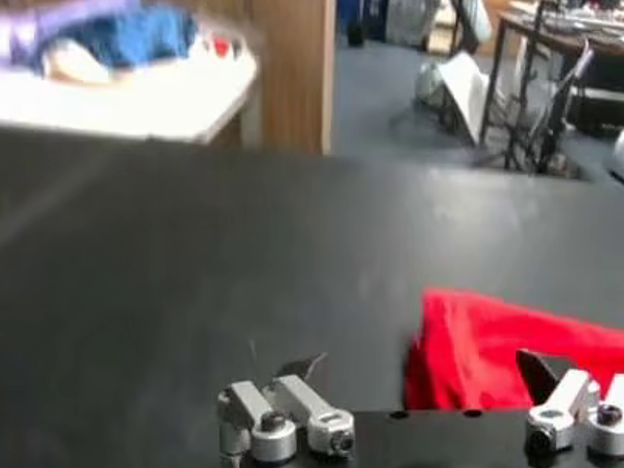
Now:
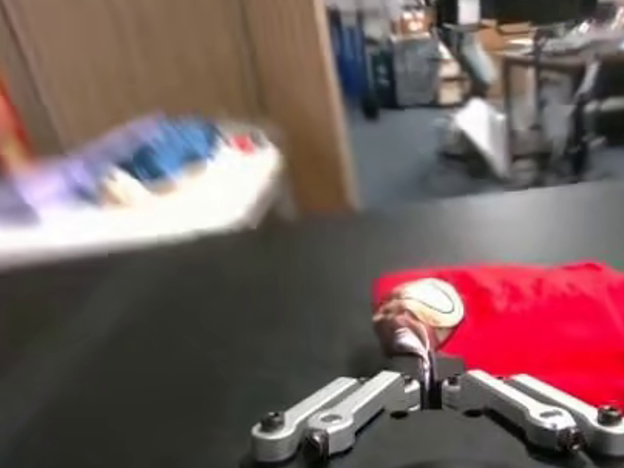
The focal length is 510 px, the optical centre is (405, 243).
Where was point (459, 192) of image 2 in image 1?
[428, 145]
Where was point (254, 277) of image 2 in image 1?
[209, 203]
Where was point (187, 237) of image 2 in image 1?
[137, 135]
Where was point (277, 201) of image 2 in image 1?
[240, 115]
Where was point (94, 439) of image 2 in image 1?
[2, 357]
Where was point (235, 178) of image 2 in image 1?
[205, 81]
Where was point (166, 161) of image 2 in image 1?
[130, 44]
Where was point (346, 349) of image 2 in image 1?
[298, 309]
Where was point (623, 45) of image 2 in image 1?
[620, 39]
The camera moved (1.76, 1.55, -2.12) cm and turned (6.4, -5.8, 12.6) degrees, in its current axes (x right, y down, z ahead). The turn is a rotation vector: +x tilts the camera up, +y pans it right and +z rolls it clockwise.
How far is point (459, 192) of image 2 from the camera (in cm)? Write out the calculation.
Same point in image 1: (428, 145)
Lens distortion: small
Without the rotation = (428, 145) rotated by (-6.4, 5.8, -12.6) degrees = (463, 194)
Shift in x = 463 - 459 = 4 px, too small to triangulate
Depth ~ 308.7 cm
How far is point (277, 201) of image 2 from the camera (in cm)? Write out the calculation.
Same point in image 1: (240, 115)
Lens distortion: small
Without the rotation = (240, 115) rotated by (-6.4, 5.8, -12.6) degrees = (281, 208)
Shift in y = 208 - 201 = 7 px, too small to triangulate
Depth ~ 110.2 cm
